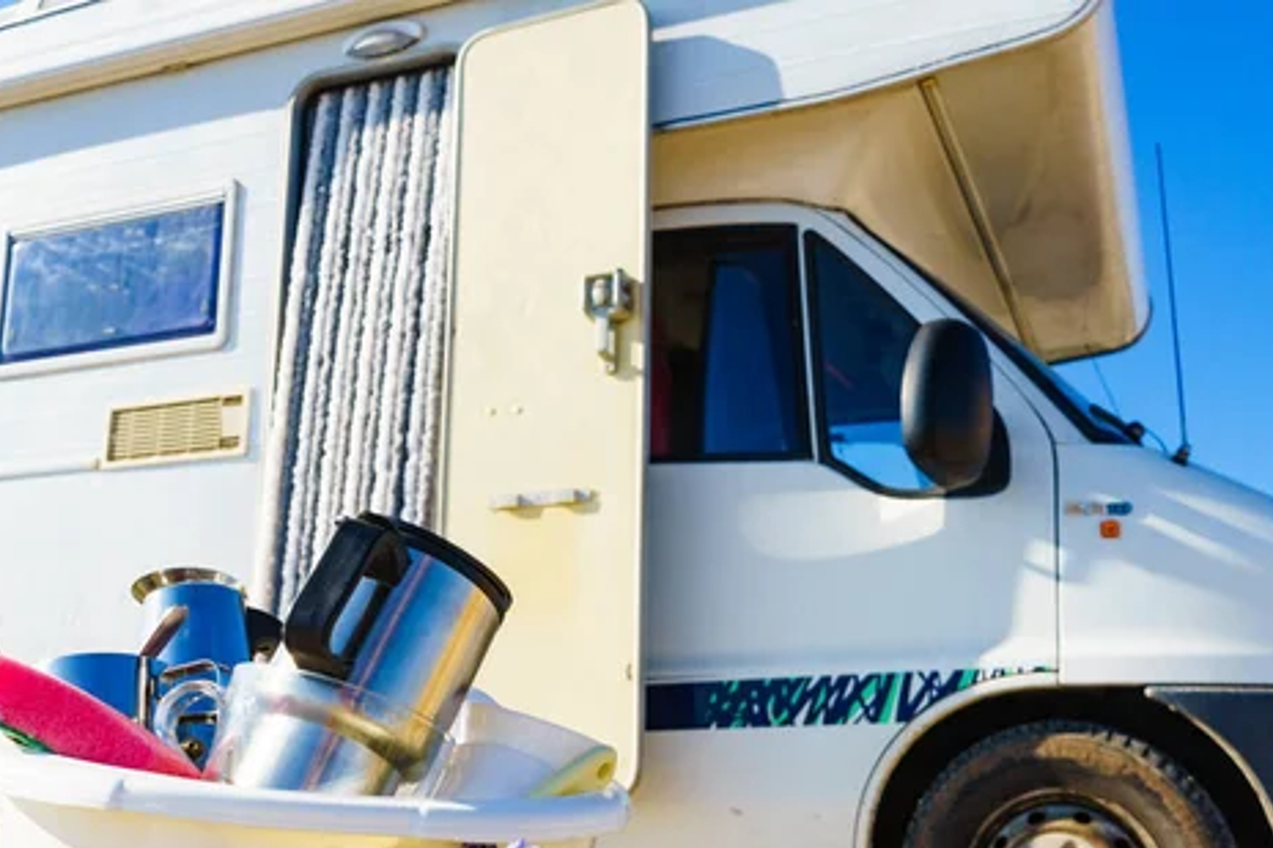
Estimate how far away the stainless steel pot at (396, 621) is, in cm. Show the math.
Endpoints: (309, 576), (482, 661)
Real size ≈ 24.7 cm
Size in the image = sqrt((482 - 309)^2 + (661 - 576)^2) = 193 px
Focal length ≈ 1320 px
Distance from the camera = focal length * real size / size in the image = 1320 * 24.7 / 193 = 168.9 cm
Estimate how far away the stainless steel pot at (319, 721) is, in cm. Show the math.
Endpoints: (155, 717), (445, 741)
Real size ≈ 35.8 cm
Size in the image = sqrt((445 - 155)^2 + (741 - 717)^2) = 291 px
Distance from the camera = focal length * real size / size in the image = 1320 * 35.8 / 291 = 162.4 cm
